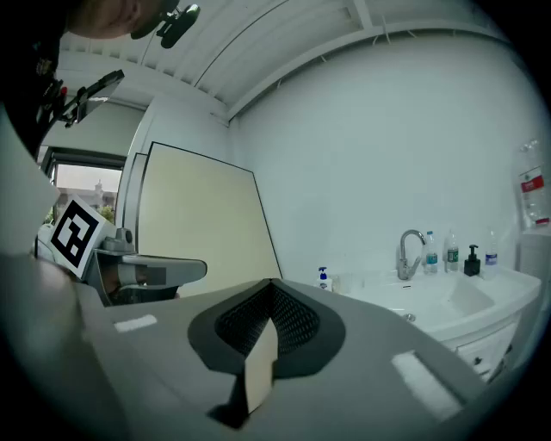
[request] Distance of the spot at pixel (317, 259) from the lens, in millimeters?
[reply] 859 millimeters
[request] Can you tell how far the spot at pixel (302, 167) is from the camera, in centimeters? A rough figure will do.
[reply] 95 centimeters
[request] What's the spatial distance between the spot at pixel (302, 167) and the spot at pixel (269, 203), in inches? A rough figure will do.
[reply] 16 inches
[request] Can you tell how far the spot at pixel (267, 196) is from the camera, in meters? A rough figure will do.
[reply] 1.14 meters
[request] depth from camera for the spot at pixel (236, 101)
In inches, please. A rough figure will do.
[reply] 54 inches
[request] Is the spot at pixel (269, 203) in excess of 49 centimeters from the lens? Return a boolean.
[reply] true
